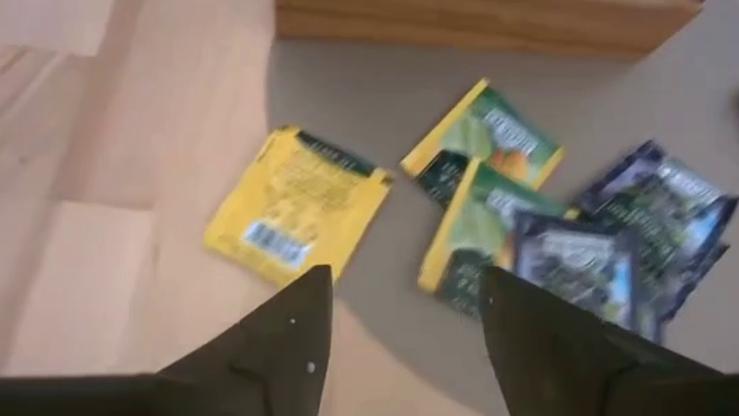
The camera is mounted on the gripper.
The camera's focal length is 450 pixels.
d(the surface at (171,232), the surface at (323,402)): 4 inches
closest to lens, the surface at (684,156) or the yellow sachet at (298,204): The yellow sachet at (298,204)
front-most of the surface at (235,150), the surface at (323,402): The surface at (323,402)
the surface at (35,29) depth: 9 inches
